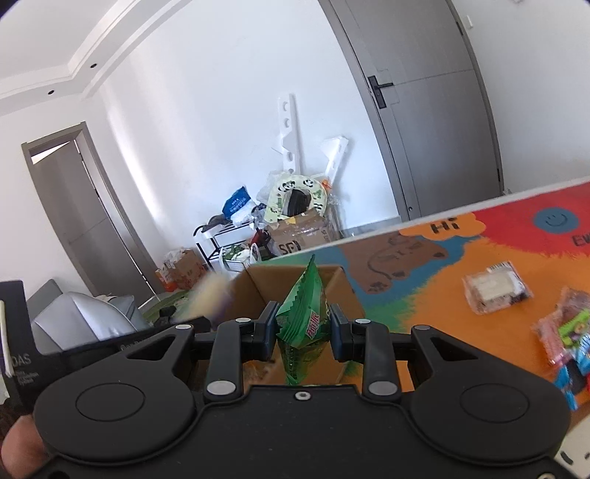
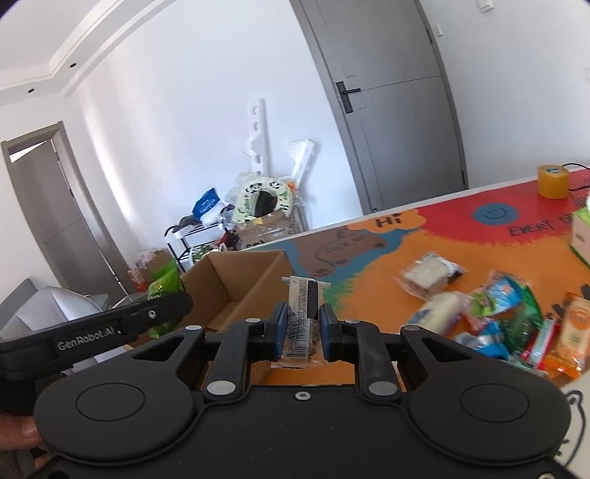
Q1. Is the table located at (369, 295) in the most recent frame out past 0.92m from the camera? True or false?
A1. false

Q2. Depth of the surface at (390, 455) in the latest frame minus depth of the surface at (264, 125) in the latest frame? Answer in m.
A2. -1.78m

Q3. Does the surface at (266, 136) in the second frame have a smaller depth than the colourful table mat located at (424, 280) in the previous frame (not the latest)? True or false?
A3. false

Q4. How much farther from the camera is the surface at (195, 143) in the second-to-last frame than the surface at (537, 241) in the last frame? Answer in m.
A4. 1.71m

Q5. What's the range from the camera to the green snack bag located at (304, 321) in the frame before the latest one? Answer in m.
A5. 0.12m

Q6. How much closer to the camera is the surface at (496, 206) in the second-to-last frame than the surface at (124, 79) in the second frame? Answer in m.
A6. 1.28m

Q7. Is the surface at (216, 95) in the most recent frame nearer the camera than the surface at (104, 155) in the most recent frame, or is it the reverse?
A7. the surface at (216, 95) in the most recent frame

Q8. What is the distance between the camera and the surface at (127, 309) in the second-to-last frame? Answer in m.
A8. 1.31m

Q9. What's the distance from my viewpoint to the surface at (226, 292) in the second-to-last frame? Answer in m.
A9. 0.27m

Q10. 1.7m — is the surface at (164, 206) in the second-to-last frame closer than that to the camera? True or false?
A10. false

